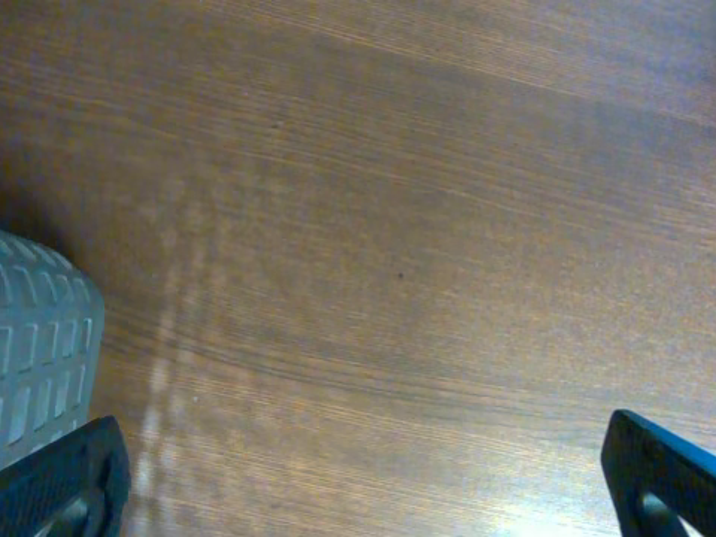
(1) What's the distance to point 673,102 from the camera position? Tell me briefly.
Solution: Estimated at 39.5cm.
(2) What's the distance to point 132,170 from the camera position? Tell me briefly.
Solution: Estimated at 37.7cm.
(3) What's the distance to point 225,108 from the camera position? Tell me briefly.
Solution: Estimated at 38.3cm.
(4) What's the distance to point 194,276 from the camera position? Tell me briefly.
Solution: Estimated at 37.4cm.
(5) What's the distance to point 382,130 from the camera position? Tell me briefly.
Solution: Estimated at 38.6cm.
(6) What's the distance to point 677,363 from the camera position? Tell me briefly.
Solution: Estimated at 38.2cm.
